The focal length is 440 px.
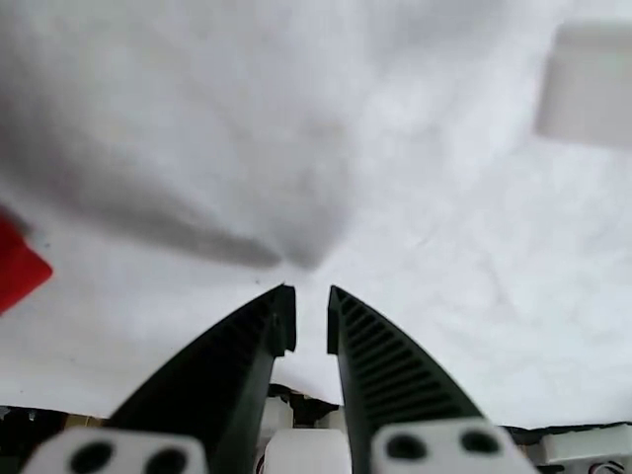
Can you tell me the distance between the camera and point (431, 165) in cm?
9.2

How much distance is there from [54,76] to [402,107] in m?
0.059

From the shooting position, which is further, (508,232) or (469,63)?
(508,232)

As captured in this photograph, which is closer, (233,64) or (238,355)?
(233,64)

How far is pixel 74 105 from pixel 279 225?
0.049 meters

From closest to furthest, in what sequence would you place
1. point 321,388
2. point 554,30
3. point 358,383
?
point 554,30 → point 358,383 → point 321,388

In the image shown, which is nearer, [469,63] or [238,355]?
[469,63]

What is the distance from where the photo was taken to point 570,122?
8.3 centimetres

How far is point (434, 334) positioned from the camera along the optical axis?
164mm

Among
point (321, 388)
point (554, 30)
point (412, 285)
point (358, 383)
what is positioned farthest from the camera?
point (321, 388)

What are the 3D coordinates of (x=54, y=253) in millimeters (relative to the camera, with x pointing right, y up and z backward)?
(-68, -4, -117)

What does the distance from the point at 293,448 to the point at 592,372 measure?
14.5 cm

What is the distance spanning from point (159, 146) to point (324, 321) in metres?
0.088

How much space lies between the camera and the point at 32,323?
0.154 m

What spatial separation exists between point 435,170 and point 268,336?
5.6 cm

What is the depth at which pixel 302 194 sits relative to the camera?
98 mm

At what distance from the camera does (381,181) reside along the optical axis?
9.5 centimetres

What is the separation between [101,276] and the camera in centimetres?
12.7

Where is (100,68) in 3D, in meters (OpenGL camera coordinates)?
(-0.035, 0.027, -0.073)

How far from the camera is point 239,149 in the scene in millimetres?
87

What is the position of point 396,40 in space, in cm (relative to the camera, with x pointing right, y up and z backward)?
(1.3, 3.0, -6.9)

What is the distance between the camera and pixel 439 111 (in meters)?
0.080

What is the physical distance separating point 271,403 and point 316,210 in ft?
0.523
